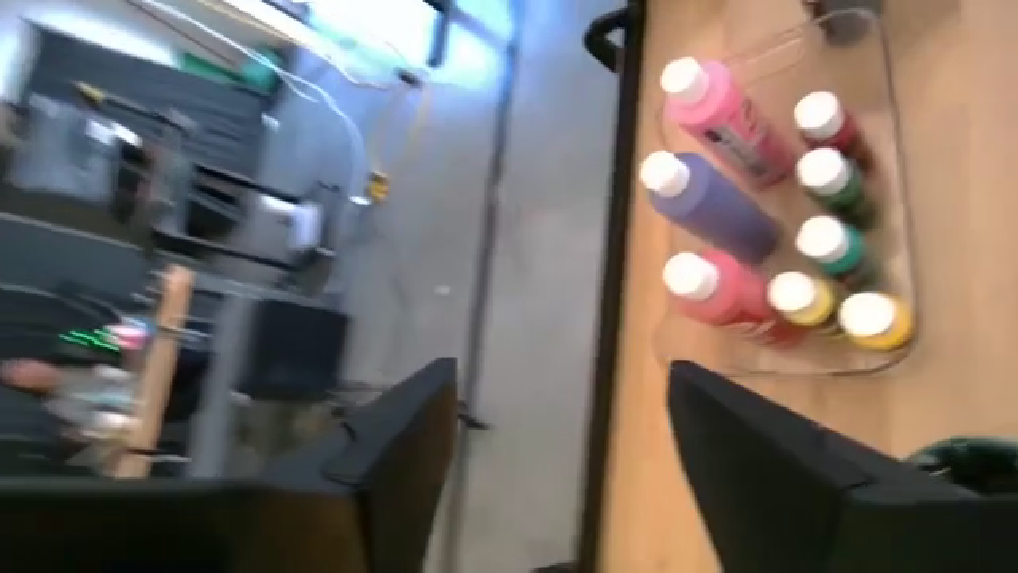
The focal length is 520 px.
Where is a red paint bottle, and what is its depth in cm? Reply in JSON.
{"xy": [829, 128], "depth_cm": 35.3}
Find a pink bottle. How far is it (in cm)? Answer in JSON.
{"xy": [711, 110], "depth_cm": 37.4}
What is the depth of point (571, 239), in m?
1.81
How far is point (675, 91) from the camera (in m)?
0.37
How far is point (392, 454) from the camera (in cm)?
6.7
